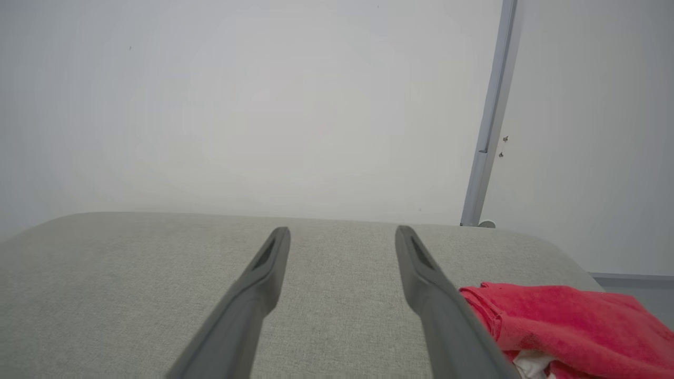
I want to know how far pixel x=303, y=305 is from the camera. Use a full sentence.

Pixel x=303, y=305 sits 300 mm from the camera.

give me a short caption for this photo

gripper above a grey surface with red cloth

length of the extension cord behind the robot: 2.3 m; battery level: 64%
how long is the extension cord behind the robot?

2.3 m

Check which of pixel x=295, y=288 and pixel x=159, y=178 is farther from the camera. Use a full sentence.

Of pixel x=295, y=288 and pixel x=159, y=178, the more remote from the camera is pixel x=159, y=178.

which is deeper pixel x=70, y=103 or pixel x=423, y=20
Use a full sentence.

Of pixel x=70, y=103 and pixel x=423, y=20, the more remote from the camera is pixel x=70, y=103.

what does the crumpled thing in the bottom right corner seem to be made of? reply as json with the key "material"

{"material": "fabric"}

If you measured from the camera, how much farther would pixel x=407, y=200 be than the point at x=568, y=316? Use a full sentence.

The additional distance from the camera to pixel x=407, y=200, beyond the point at x=568, y=316, is 413 mm.

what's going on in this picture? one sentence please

two dark gripper fingers reach over a grey textured surface, with a crumpled red cloth at the lower right and a pale wall behind.

